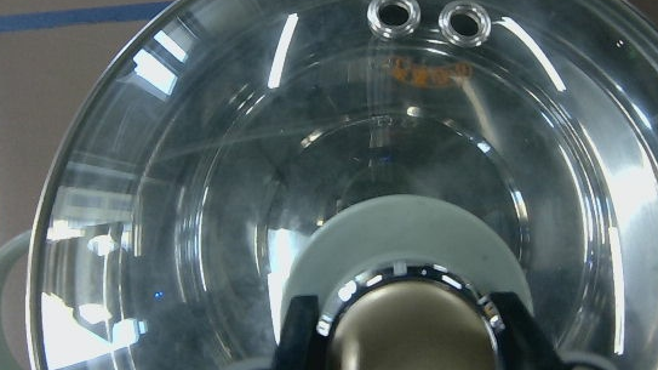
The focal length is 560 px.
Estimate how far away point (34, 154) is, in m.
0.325
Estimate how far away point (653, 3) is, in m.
0.318
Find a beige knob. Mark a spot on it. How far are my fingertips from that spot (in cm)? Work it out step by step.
Where the fingertips would meet: at (403, 324), depth ~ 16.0 cm
Beige knob: at (411, 347), depth ~ 12.9 cm
Forward = object depth - fingertip depth = 12.9 - 16.0 = -3.1 cm
Right of the fingertips ~ 0.0 cm
Down from the fingertips ~ -0.6 cm
Distance = sqrt(forward**2 + right**2 + down**2) = sqrt((-3.1)**2 + 0.0**2 + (-0.6)**2) = 3.2 cm
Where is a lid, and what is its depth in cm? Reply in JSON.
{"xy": [349, 68], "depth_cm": 21.0}
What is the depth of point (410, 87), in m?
0.212
